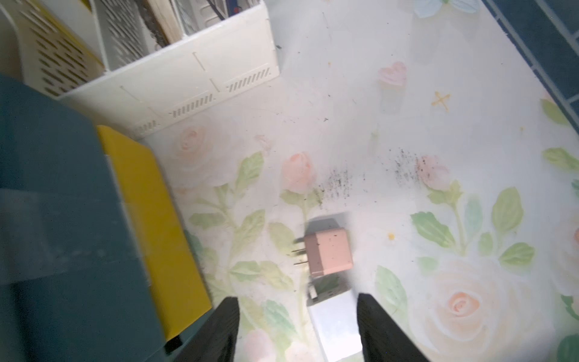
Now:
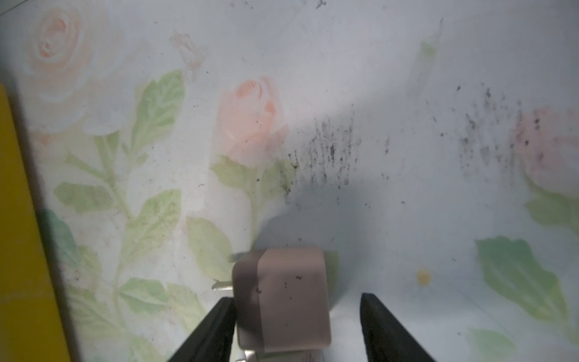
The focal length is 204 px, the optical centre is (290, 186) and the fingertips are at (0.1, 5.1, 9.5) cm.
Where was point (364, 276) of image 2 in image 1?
[363, 239]
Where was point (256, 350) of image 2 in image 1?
[320, 272]
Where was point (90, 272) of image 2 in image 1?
[211, 263]
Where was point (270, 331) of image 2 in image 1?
[325, 262]
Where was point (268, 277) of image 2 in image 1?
[321, 237]
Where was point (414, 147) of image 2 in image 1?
[376, 176]
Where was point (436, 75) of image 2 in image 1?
[379, 145]
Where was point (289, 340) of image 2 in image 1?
[334, 265]
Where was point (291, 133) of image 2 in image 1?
[319, 176]
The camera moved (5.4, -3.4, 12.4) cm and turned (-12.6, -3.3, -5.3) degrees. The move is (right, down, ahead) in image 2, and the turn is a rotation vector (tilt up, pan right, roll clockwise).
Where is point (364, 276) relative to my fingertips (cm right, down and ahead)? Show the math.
In image 1: (363, 239)
Lens distortion: small
Without the rotation = (363, 239) rotated by (12.6, 3.3, 5.3) degrees = (371, 201)
Shift in y = 201 - 276 = -75 px
Pixels from centre = 201 - 186 = 15 px
Depth = (focal length · move down - pixels from centre · move ahead) / shift = (204 · (-3.4) - 15 · 12.4) / (-75) = (-693.6 - 186) / (-75) = -879.6 / (-75) = 11.7 cm
Right of the camera ≈ 4.2 cm
Down from the camera ≈ 4.8 cm
From the fingertips = (right, down, depth) - fingertips = (4.2, 4.8, 11.7) - (0.1, 5.1, 9.5) = (4.1, -0.3, 2.2) cm
Between the fingers? no
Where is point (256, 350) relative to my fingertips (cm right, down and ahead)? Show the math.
In image 1: (320, 272)
Lens distortion: small
Without the rotation = (320, 272) rotated by (12.6, 3.3, 5.3) degrees = (324, 226)
Shift in y = 226 - 350 = -124 px
Pixels from centre = 226 - 186 = 40 px
Depth = (focal length · move down - pixels from centre · move ahead) / shift = (204 · (-3.4) - 40 · 12.4) / (-124) = (-693.6 - 496) / (-124) = -1189.6 / (-124) = 9.6 cm
Right of the camera ≈ -1.6 cm
Down from the camera ≈ 7.2 cm
From the fingertips = (right, down, depth) - fingertips = (-1.6, 7.2, 9.6) - (0.1, 5.1, 9.5) = (-1.7, 2.1, 0.1) cm
Between the fingers? no
